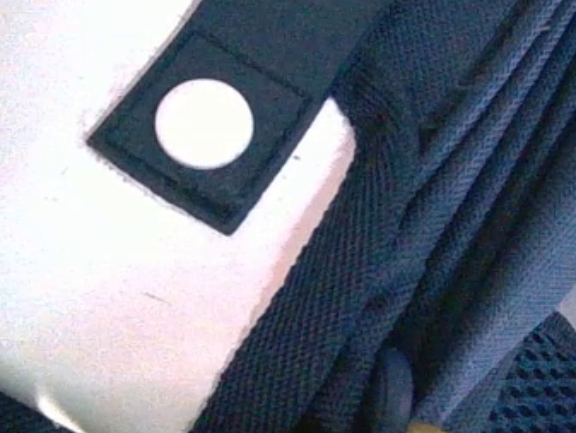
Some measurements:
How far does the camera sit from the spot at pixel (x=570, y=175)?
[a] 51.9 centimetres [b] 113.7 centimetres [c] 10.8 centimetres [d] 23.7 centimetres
c
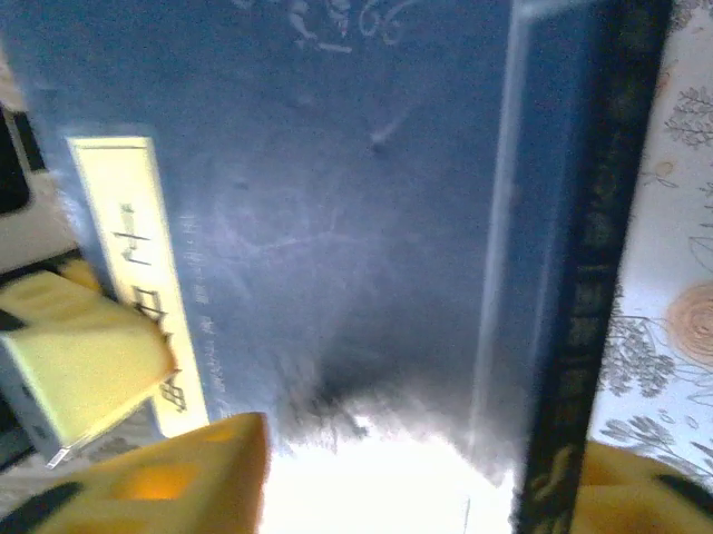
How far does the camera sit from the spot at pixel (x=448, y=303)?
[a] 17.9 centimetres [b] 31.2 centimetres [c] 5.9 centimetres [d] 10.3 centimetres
c
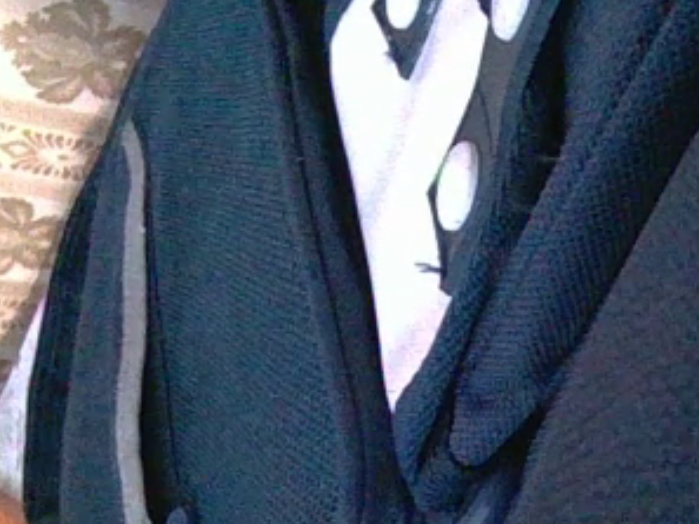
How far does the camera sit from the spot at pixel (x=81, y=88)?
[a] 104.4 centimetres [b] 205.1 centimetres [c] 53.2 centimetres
c
